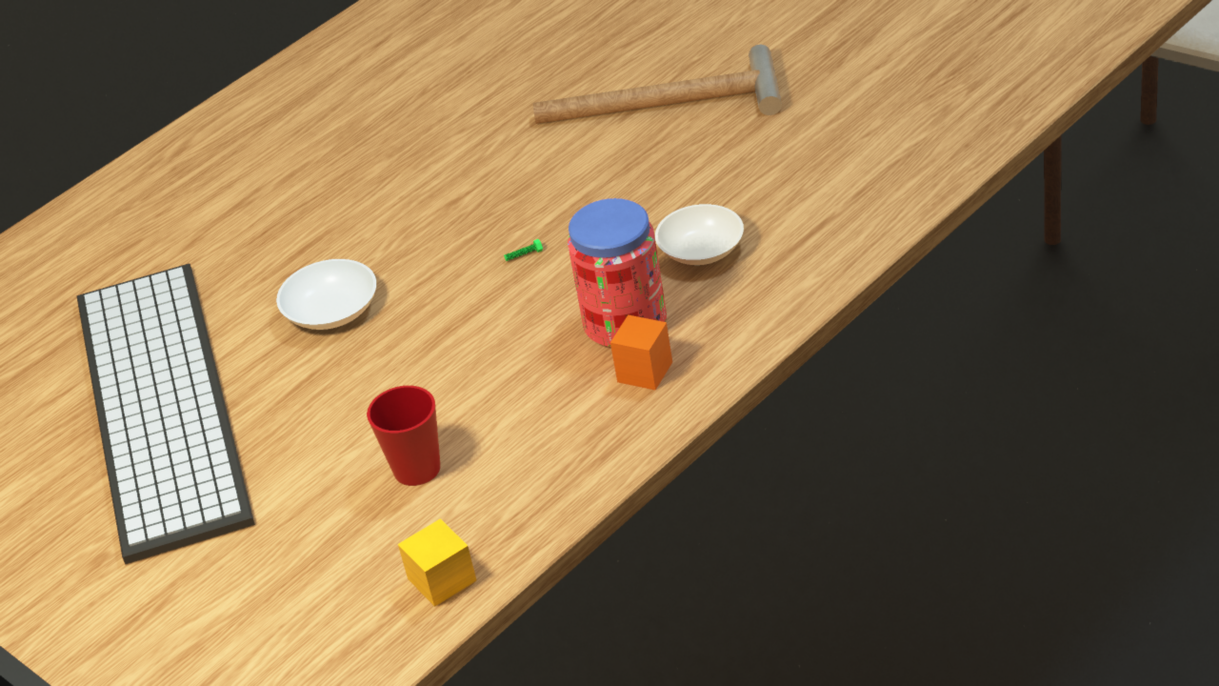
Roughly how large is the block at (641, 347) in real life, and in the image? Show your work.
True size ≈ 6.8 cm
Endpoints: (634, 385), (648, 319)
Size in pixels = sqrt((648 - 634)^2 + (385 - 319)^2) = 67 px
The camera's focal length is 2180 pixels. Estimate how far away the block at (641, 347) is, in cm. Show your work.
Distance from the camera = focal length * true size / size in pixels = 2180 * 6.8 / 67 = 221.3 cm
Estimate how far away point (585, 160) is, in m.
2.518
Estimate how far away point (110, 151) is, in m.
4.306
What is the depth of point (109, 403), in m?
2.278
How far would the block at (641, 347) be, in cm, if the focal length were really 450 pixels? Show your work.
Distance from the camera = focal length * true size / size in pixels = 450 * 6.8 / 67 = 45.7 cm
